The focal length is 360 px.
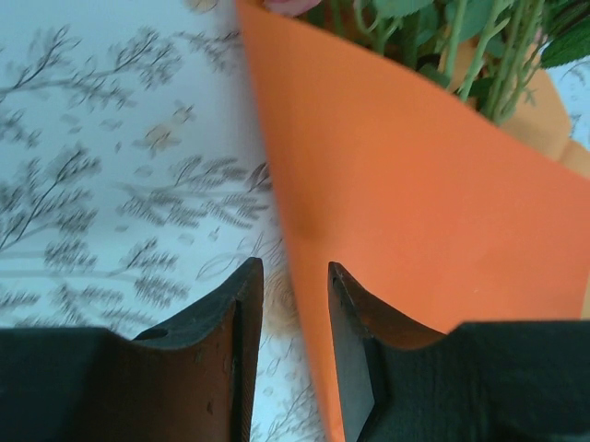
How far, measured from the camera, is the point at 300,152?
0.179 metres

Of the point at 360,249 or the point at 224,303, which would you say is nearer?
the point at 224,303

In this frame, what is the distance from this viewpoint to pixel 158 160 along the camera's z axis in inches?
6.43

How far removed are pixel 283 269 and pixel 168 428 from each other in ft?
0.496

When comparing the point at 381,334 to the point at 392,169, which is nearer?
the point at 381,334

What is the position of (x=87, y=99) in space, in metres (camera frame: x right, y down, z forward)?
(-0.084, -0.050, 0.147)

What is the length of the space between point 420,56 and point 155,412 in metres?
0.213

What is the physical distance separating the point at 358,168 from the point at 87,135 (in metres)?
0.127

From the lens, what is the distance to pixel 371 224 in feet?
0.668

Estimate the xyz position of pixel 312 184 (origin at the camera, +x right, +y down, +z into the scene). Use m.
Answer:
(0.011, -0.019, 0.184)

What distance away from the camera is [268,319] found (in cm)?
20.2

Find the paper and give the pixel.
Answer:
[415, 184]

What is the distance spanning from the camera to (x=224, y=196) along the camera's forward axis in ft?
0.593

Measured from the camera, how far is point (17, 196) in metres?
0.139

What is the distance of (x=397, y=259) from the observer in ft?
0.709

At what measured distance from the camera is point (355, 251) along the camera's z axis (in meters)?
0.203

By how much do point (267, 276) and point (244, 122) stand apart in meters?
0.083

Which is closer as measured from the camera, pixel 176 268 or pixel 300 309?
pixel 176 268
